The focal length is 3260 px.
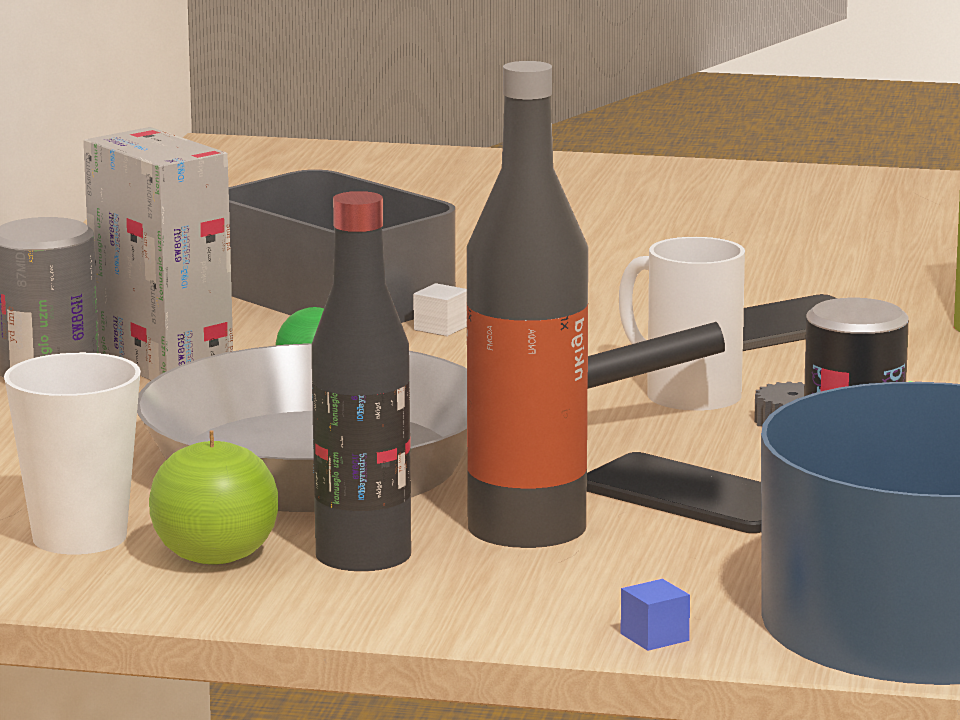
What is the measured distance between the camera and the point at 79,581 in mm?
2001

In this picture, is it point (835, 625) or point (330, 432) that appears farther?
point (330, 432)

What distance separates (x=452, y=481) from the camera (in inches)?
85.25

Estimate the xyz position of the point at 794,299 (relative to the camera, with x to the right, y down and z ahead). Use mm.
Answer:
(243, -47, 2522)

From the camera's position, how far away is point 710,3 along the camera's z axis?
6.62 m

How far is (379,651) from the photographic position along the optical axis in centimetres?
190.0

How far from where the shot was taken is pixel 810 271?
8.600 ft

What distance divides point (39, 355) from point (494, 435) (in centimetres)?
44.7

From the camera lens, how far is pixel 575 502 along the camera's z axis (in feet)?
6.75

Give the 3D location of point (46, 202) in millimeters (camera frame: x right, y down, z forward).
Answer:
(-355, -129, 2671)

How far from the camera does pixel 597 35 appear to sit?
629.5cm

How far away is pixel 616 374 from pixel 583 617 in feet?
1.04

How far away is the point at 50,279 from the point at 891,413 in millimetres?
649

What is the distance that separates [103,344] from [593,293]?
40.3 centimetres

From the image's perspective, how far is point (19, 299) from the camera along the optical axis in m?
2.33

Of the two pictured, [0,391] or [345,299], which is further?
[0,391]

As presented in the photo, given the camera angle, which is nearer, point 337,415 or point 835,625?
point 835,625
